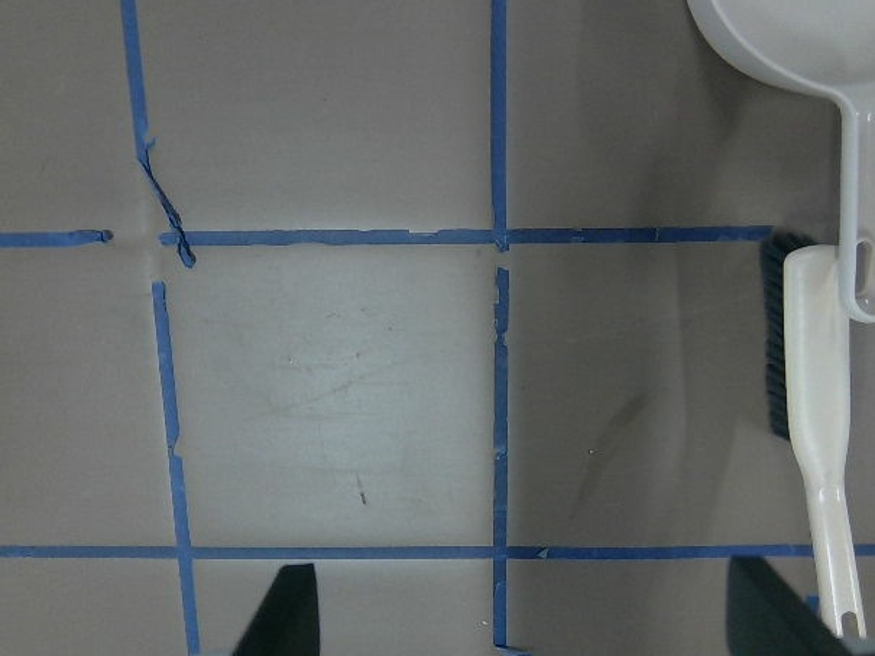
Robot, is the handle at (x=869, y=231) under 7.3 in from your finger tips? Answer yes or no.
no
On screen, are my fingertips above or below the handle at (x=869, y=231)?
below
